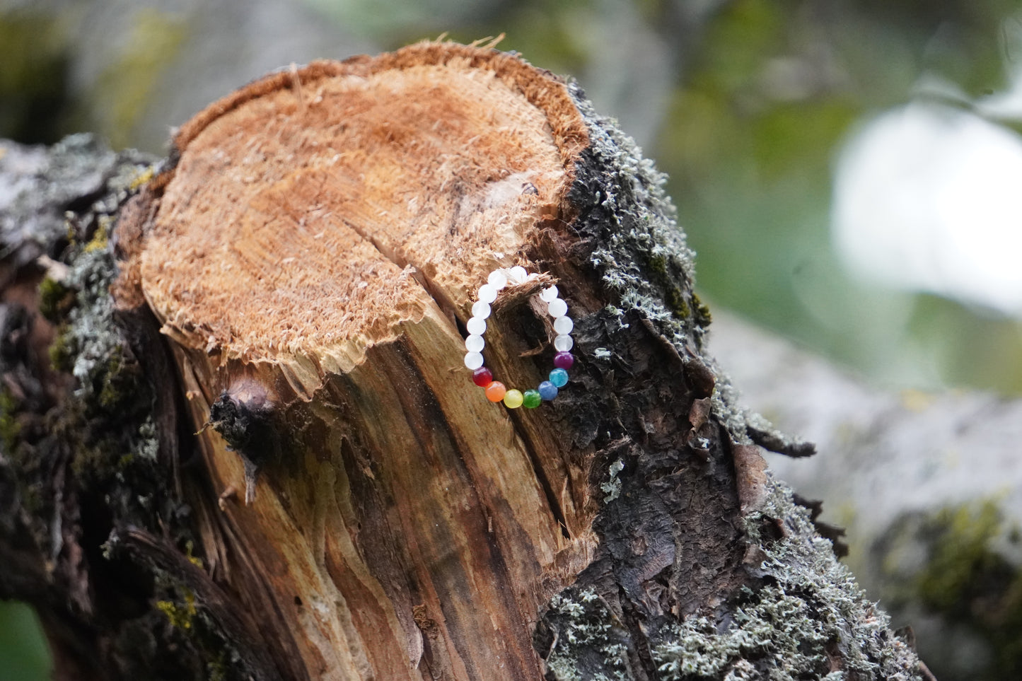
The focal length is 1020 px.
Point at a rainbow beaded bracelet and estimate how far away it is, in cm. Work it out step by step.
Location: (480, 344)
Edges: (504, 269), (530, 408)
Span in pixels = √((530 − 504)² + (408 − 269)²) = 141 px
Actual span ≈ 6.6 cm
Depth = focal length × actual span ÷ span in pixels = 1020 × 6.6 ÷ 141 = 47.7 cm
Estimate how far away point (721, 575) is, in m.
0.477
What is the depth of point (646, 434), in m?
0.483
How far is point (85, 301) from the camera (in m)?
0.614
